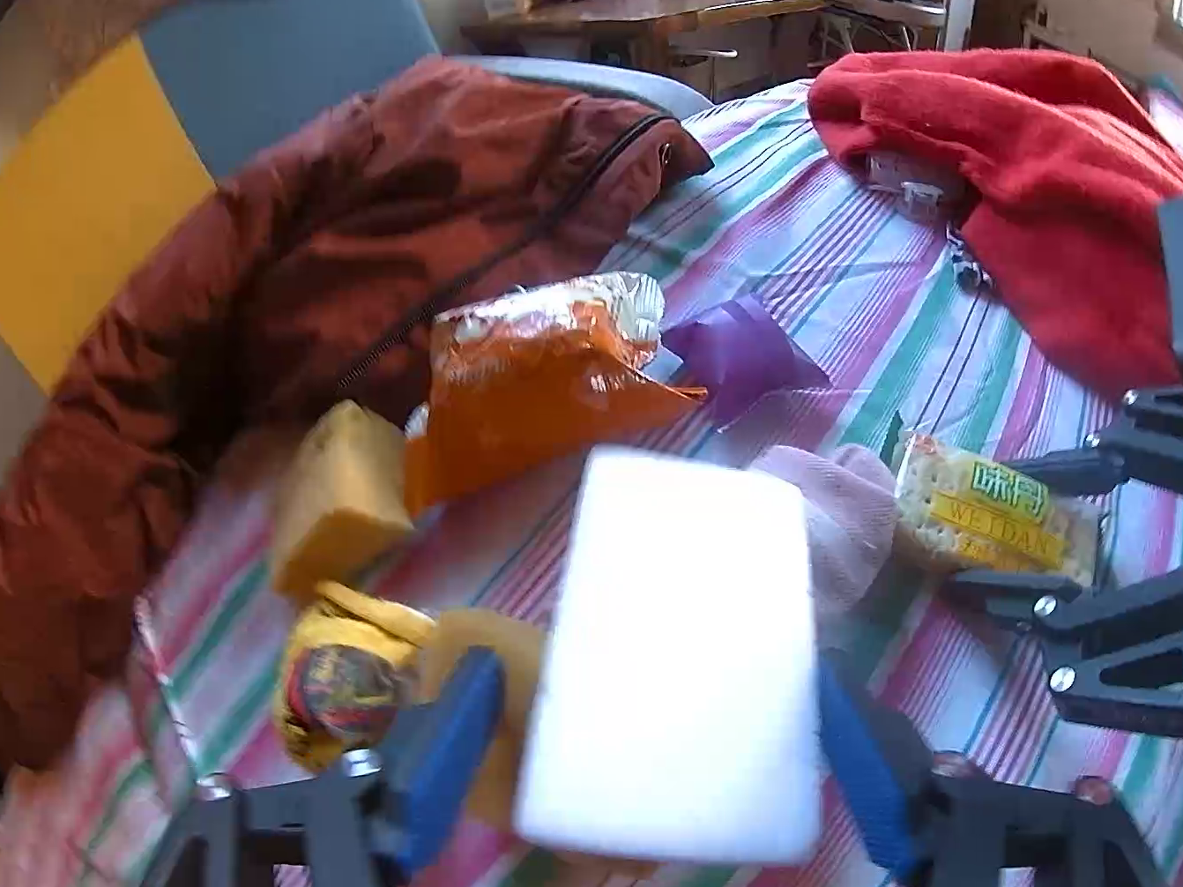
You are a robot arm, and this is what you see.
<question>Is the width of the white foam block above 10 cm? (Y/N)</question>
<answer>N</answer>
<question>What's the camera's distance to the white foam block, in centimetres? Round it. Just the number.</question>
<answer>10</answer>
